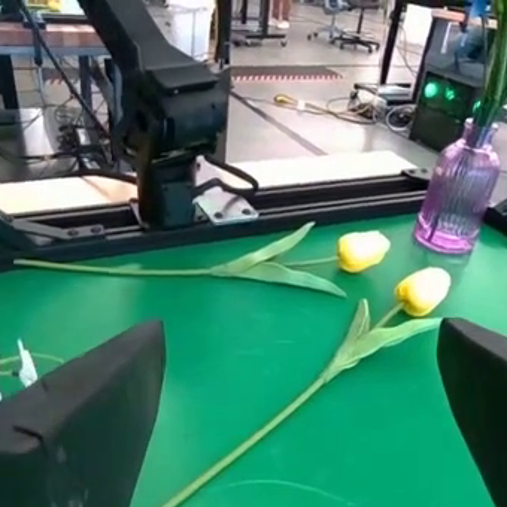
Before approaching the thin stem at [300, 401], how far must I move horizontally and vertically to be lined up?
Right 0.9 in and down 5.6 in.
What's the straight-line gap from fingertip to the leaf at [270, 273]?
Approx. 13.1 in.
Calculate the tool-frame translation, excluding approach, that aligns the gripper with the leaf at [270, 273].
Right 0.3 in and down 4.2 in.
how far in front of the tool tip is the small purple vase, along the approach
Approx. 14.8 in.
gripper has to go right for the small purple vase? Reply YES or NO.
YES.
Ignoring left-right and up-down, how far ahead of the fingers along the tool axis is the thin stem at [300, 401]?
Approx. 6.8 in.
